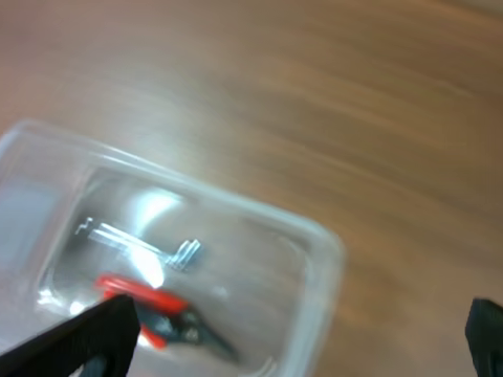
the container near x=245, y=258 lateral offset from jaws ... 6.1 cm to the left
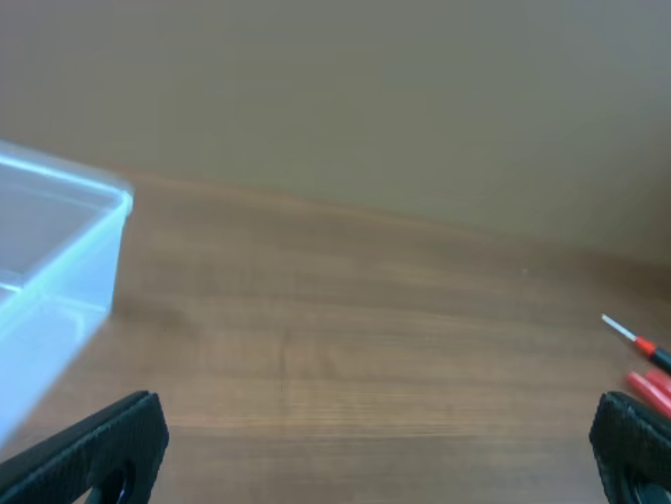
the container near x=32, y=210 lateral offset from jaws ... 24.1 cm to the left
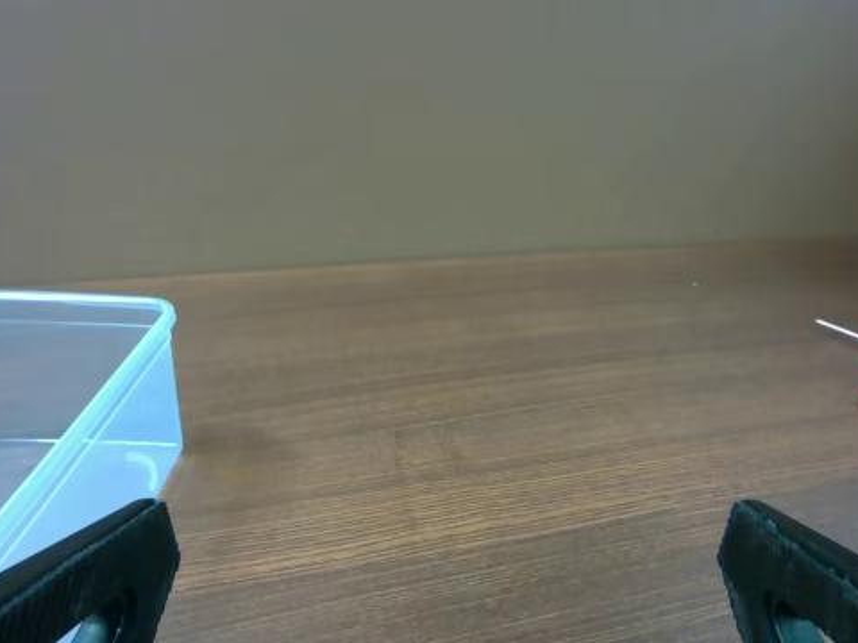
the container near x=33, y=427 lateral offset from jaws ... 26.5 cm to the left
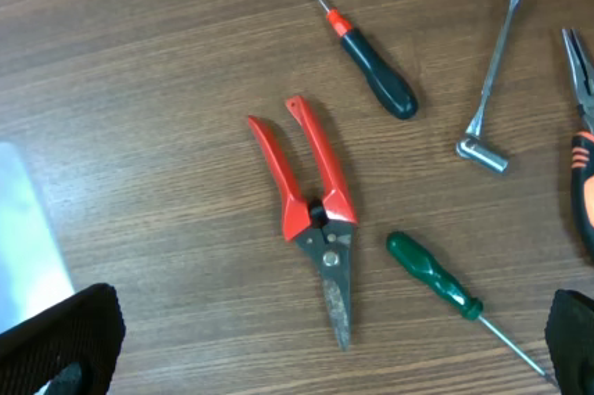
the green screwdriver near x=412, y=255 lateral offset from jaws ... 5.0 cm to the right
